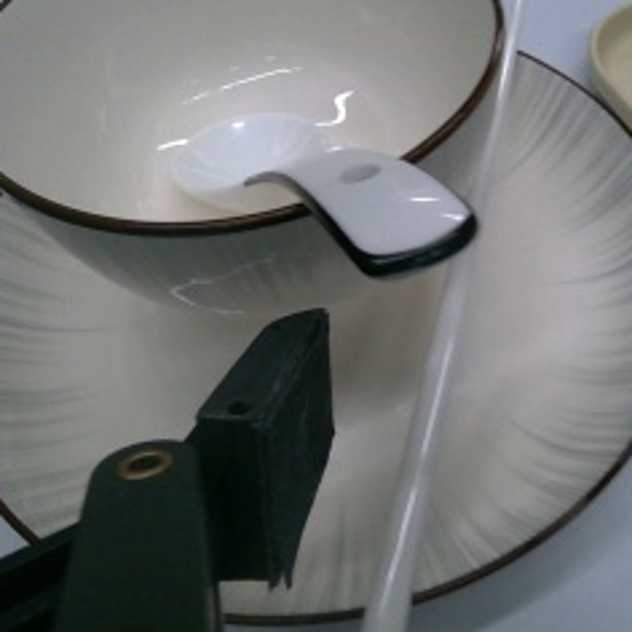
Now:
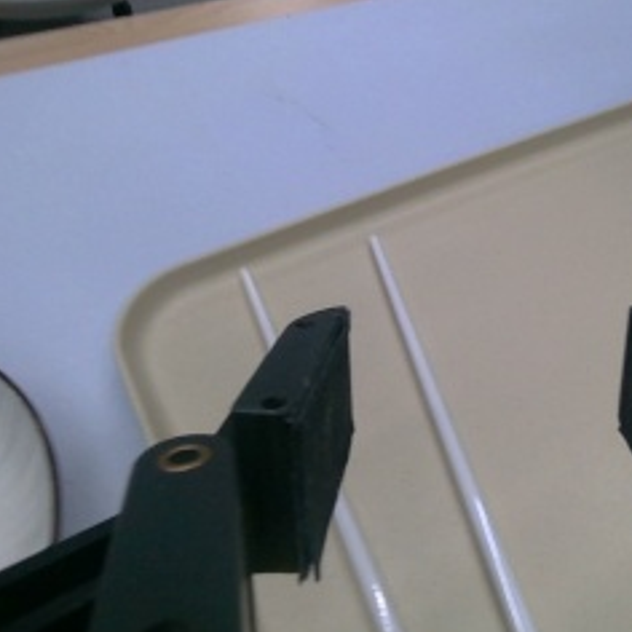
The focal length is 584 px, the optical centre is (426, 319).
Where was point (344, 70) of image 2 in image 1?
out of view
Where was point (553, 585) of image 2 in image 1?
out of view
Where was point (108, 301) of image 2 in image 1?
[550, 41]
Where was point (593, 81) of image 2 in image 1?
out of view
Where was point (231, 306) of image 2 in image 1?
out of view
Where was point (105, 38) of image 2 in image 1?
out of view
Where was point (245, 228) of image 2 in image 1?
out of view
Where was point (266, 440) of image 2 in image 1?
on the gripper
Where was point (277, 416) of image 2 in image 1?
on the gripper
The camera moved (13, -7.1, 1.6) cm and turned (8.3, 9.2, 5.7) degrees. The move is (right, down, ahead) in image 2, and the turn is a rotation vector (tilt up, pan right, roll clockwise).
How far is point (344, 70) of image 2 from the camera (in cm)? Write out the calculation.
Match in image 1: out of view, so can't triangulate
Estimated depth ≈ 35.8 cm
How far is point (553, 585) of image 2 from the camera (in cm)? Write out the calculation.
Match in image 1: out of view, so can't triangulate
Estimated depth ≈ 17.3 cm
